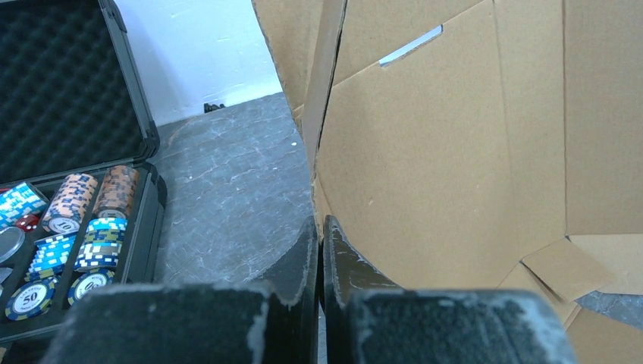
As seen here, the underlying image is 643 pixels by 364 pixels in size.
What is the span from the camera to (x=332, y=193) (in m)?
0.178

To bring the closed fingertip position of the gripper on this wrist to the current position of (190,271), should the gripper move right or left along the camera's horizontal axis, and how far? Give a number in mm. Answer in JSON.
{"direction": "left", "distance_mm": 152}

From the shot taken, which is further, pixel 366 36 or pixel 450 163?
pixel 450 163

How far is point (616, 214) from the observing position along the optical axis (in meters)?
0.300

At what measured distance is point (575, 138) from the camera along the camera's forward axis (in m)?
0.275

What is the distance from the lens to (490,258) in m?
0.289

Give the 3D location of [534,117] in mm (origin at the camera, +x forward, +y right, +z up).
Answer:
(255, 163, 51)

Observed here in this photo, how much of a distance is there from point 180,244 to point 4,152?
26.3cm

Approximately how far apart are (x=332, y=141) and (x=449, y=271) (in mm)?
159

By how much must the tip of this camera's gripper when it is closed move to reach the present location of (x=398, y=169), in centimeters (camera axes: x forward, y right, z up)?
(5.6, 4.7, 2.7)

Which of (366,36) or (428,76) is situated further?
(428,76)

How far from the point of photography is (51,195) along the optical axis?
407 mm

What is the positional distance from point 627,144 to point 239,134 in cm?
46.6

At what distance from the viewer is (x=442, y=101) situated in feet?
0.678

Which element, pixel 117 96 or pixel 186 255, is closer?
pixel 186 255

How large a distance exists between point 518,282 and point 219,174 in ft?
1.279

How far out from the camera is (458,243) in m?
0.259

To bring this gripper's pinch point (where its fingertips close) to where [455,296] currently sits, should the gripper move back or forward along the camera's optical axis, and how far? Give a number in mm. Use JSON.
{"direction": "back", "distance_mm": 116}

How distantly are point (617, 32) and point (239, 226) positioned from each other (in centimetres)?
39.0

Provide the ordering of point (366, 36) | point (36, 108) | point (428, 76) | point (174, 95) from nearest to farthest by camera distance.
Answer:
point (366, 36) < point (428, 76) < point (36, 108) < point (174, 95)

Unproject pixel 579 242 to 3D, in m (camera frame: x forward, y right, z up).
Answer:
(0.327, 0.255, -0.060)

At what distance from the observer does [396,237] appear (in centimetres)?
21.7

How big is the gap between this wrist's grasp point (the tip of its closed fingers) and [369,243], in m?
0.064

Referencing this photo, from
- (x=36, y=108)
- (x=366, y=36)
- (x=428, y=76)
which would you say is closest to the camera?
(x=366, y=36)

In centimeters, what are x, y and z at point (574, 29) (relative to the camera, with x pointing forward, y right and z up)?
(23.0, 17.5, 10.9)

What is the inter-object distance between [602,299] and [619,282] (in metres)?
0.023

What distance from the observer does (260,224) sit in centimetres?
40.5
